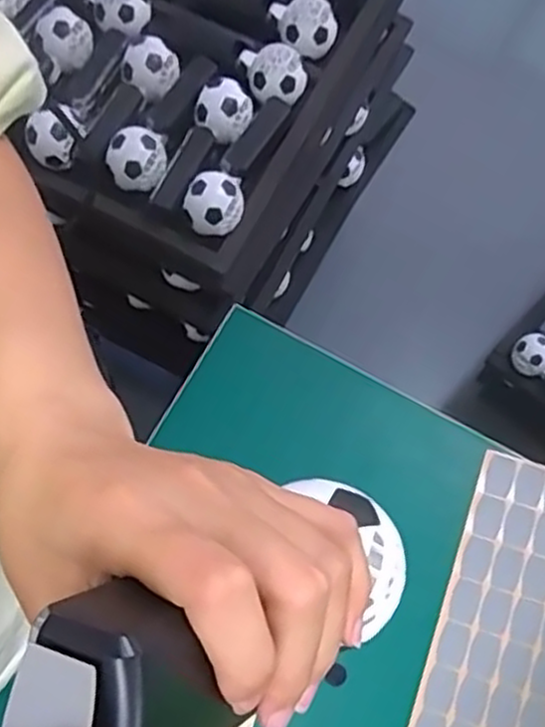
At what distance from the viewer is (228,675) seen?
0.16 m

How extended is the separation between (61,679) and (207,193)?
733 millimetres

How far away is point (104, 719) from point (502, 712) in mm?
460

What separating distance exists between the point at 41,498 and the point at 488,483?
0.45m

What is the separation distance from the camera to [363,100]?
1.15m

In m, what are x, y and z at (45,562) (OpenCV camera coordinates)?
(-0.063, 0.055, 0.198)

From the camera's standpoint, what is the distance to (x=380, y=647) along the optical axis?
1.767 feet

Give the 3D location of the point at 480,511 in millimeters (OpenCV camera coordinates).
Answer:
(160, 117, 578)

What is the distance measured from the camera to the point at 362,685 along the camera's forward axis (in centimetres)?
52.5

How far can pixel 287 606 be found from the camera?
0.17 metres

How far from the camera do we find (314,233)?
1176 mm

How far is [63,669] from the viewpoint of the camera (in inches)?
5.54

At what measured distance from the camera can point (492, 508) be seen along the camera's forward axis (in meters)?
0.58

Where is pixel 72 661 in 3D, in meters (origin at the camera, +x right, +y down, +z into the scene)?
(-0.040, 0.060, 0.141)

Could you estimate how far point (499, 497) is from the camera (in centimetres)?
58.0
